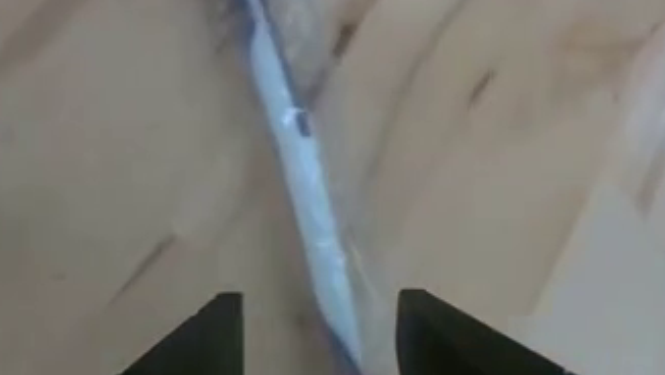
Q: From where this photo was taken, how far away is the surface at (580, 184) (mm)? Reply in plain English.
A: Its depth is about 184 mm.
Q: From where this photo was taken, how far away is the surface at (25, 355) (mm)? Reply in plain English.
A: Its depth is about 111 mm.
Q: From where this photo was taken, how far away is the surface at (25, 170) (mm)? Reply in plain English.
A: Its depth is about 114 mm.
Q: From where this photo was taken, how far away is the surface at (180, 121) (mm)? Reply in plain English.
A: Its depth is about 130 mm.
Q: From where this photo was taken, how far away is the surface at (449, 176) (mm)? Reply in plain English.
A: Its depth is about 162 mm.
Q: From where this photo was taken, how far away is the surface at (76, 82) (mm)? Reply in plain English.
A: Its depth is about 121 mm.
